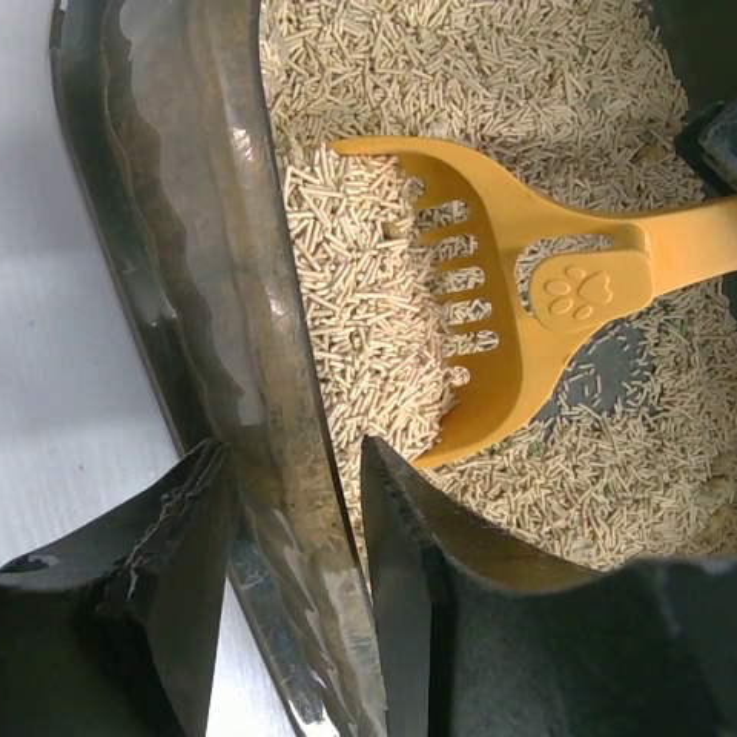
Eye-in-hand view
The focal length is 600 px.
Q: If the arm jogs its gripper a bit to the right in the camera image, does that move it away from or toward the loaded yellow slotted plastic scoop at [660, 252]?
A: toward
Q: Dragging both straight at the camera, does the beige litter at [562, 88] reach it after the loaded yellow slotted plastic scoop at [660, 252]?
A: yes
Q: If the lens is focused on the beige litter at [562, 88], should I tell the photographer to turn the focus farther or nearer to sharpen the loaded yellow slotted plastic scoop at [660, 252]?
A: nearer
